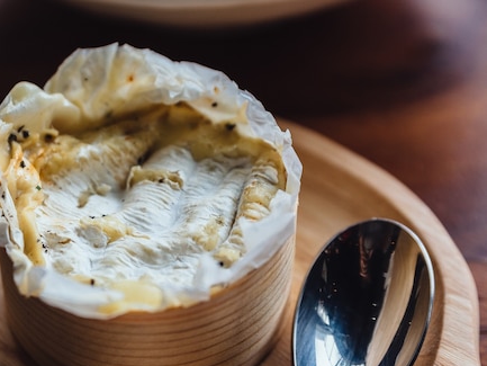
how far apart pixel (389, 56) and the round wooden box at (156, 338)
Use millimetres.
239 mm

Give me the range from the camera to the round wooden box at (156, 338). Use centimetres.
41.3 cm

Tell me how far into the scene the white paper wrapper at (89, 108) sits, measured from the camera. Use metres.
0.473 m

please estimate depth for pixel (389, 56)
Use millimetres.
592 mm

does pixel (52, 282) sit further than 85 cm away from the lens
nope

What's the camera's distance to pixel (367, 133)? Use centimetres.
54.9 cm

